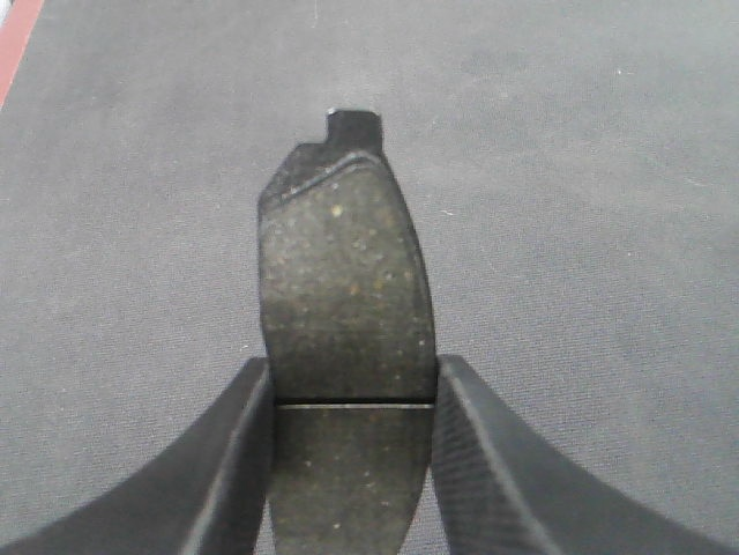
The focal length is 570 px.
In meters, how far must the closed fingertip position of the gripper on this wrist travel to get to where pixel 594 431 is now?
0.30

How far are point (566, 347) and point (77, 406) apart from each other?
13.33 inches

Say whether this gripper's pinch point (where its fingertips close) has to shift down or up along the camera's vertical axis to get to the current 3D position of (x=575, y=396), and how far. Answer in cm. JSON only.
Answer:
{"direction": "down", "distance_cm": 6.5}

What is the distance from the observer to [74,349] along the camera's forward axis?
419 millimetres

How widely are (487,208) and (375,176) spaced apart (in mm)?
382

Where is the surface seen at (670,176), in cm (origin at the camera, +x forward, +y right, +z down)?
(48.4, 26.4, -6.4)

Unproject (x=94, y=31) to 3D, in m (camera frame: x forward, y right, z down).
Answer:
(0.678, -0.309, -0.259)

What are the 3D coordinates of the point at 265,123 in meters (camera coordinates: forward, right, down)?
(0.564, -0.090, -0.127)

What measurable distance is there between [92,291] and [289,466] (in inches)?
14.81

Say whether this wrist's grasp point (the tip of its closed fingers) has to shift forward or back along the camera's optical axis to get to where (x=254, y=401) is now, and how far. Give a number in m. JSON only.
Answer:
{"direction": "back", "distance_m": 0.023}

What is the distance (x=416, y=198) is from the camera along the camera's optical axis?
1.608 ft

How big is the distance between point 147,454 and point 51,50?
512 mm

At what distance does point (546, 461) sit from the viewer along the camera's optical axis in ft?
0.26

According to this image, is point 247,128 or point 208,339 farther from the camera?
point 247,128

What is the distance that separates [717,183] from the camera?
0.48m

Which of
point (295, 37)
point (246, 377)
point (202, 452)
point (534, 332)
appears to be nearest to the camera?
point (202, 452)

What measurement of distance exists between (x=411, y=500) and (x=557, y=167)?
0.42m

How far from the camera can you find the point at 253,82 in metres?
0.60

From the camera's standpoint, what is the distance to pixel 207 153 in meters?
0.54

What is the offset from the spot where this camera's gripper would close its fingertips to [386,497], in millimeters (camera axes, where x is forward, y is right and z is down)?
(11, 7, 26)

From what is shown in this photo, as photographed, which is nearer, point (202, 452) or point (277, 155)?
point (202, 452)

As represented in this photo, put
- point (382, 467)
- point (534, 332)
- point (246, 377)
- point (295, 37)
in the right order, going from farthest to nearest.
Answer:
point (295, 37) → point (534, 332) → point (382, 467) → point (246, 377)

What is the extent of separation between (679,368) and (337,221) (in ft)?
1.18

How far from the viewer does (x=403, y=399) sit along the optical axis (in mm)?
118

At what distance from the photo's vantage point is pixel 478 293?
429mm

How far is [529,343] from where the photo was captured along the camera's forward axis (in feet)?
1.32

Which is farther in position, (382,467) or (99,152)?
(99,152)
